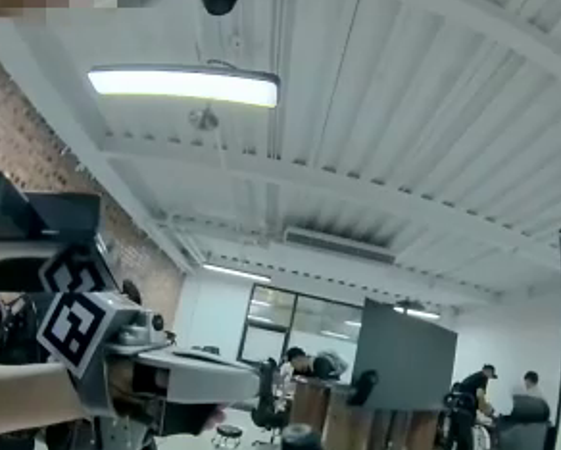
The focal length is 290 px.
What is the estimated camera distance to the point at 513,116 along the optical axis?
1614mm

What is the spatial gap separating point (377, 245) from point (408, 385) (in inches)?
90.53

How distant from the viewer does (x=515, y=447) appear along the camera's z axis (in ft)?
3.515

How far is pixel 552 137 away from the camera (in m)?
1.591

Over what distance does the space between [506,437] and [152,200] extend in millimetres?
4520

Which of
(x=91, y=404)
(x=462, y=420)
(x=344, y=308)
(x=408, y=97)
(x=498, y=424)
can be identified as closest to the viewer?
(x=91, y=404)

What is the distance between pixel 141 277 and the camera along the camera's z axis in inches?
156.32

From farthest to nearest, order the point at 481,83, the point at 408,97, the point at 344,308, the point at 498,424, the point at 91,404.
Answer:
the point at 344,308 > the point at 408,97 > the point at 481,83 > the point at 498,424 > the point at 91,404

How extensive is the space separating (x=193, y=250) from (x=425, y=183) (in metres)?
3.650

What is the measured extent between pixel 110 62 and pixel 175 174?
147.1cm

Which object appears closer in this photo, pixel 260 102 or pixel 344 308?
pixel 260 102

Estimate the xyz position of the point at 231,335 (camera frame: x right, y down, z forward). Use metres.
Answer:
(-0.862, 1.841, 4.623)

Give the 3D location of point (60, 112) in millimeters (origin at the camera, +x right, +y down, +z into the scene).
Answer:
(-1824, -1030, 2174)

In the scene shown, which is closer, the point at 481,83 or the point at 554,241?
the point at 481,83

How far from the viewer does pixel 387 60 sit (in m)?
1.652

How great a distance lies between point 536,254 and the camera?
2549 mm

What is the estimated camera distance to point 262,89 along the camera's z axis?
156.6 cm

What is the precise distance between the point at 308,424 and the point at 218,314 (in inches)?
119.12

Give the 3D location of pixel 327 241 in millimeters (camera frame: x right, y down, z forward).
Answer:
(565, 187, 3472)

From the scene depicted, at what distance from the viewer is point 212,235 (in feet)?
13.832

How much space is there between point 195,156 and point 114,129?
910 millimetres

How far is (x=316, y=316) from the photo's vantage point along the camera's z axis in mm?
4685

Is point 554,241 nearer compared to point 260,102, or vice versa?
point 260,102
